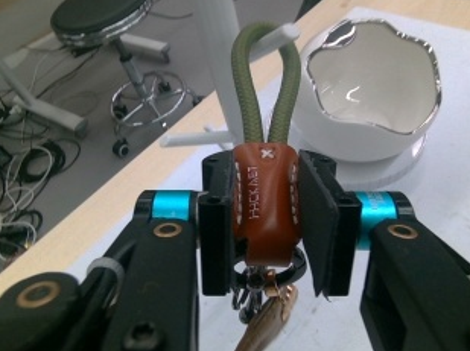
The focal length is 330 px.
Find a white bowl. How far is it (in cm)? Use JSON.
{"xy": [368, 104], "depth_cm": 30.8}
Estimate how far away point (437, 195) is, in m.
0.306
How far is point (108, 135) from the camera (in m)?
1.376
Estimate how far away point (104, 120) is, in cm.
144.1
